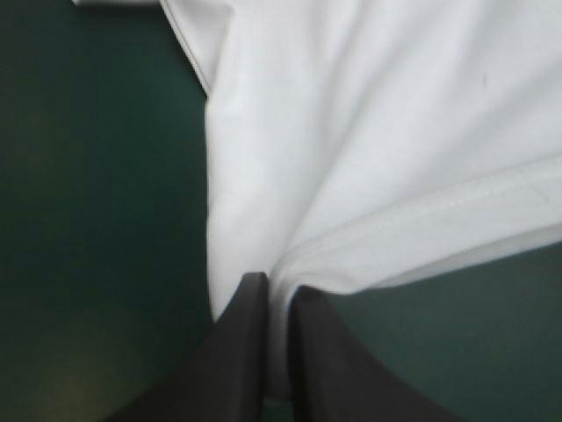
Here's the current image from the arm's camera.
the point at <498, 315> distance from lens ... 23 centimetres
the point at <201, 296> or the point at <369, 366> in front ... the point at <369, 366>
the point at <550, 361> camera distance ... 22 centimetres
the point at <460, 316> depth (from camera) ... 23 centimetres
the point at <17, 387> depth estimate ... 22 centimetres
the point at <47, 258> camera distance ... 24 centimetres
